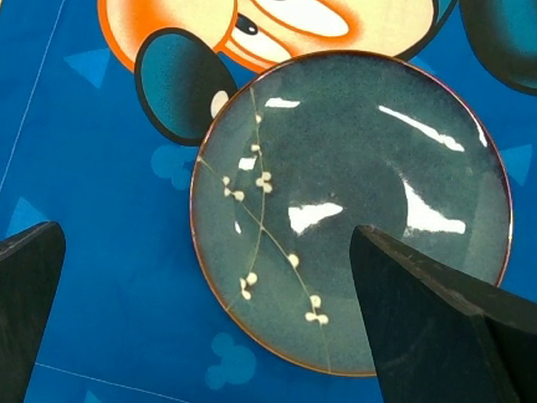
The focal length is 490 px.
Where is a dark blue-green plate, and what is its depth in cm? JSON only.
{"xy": [378, 183], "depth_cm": 33.9}
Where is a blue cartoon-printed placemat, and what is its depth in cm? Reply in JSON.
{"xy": [81, 281], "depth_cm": 32.8}
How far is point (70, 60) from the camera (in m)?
0.352
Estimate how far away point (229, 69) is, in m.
0.352
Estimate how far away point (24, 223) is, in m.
0.333
